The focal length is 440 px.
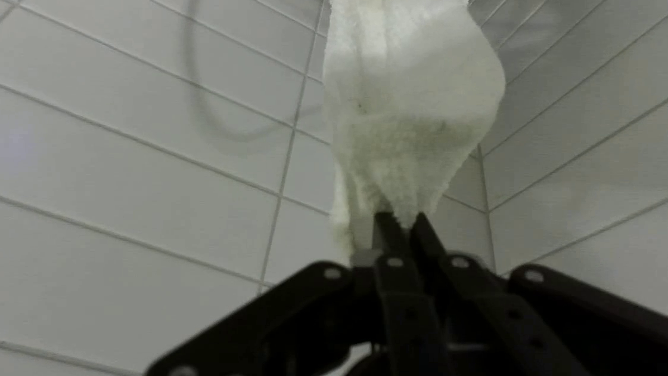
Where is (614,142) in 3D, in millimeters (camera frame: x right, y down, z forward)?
(214, -34, 339)

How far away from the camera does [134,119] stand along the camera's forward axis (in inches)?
12.65

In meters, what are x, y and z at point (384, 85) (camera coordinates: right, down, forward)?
(0.020, -0.041, 0.178)

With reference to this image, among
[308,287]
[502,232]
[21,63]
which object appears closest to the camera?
[308,287]

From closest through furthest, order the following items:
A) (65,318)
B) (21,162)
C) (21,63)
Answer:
(65,318), (21,162), (21,63)

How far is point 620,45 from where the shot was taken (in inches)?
14.60

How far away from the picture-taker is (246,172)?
341 mm

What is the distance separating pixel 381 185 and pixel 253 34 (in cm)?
31.5

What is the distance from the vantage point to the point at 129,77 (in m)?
0.337

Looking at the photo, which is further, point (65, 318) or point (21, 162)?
point (21, 162)

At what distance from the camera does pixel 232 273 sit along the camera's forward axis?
0.968ft

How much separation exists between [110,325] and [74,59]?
20.1 cm

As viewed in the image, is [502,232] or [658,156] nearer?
[658,156]

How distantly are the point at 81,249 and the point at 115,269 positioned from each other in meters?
0.023

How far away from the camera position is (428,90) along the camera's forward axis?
0.577 ft

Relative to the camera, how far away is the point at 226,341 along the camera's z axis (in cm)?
9.1

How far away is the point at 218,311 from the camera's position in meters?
0.278

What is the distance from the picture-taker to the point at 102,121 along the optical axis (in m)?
0.308

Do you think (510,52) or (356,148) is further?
(510,52)

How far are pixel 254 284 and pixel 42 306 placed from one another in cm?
12.2

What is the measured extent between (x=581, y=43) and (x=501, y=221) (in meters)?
0.179

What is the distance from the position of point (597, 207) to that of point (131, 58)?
37.8 cm

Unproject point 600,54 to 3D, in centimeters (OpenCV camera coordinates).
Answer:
(23.1, -11.6, 38.7)
